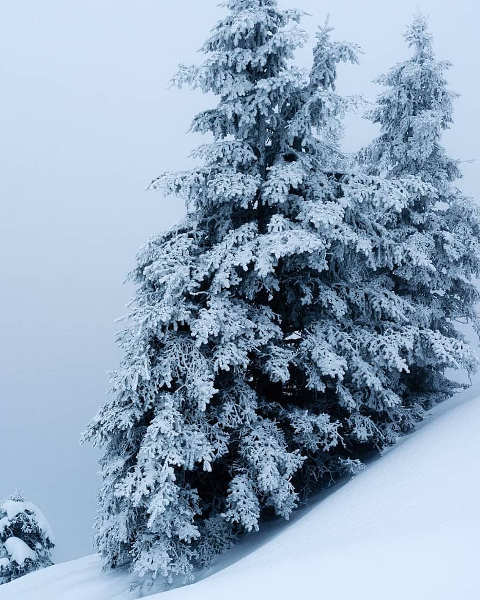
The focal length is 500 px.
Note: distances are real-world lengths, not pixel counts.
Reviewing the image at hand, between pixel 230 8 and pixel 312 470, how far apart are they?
9.03m

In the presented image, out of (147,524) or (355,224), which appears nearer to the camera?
(147,524)

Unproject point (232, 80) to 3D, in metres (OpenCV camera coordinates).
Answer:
(-0.15, -4.11, 9.37)

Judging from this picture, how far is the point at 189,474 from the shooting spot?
9344mm

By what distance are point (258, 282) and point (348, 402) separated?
9.10 ft

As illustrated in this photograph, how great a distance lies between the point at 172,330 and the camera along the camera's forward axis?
884 cm

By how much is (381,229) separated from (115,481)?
700 cm

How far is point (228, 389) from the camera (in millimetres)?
9163

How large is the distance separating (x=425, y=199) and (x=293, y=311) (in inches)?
228

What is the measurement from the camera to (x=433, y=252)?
13.0 m

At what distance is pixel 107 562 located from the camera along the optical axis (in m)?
9.73

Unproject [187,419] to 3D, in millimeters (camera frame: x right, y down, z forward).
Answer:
(-914, 2078, 8727)

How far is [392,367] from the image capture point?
33.1 ft

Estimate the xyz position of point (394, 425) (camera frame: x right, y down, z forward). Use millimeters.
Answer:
(3282, 2675, 10873)

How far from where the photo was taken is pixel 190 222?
32.2ft

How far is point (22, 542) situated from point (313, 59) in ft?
54.8

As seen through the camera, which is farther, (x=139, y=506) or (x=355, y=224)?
(x=355, y=224)

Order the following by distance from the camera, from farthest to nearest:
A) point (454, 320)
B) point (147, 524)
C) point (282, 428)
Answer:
point (454, 320), point (282, 428), point (147, 524)

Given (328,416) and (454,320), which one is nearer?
(328,416)

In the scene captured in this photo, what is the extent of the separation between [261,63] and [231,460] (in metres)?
7.41

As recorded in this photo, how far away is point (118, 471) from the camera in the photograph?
29.3ft

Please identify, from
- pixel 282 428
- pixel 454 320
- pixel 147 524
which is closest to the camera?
pixel 147 524

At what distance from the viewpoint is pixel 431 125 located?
42.1 ft
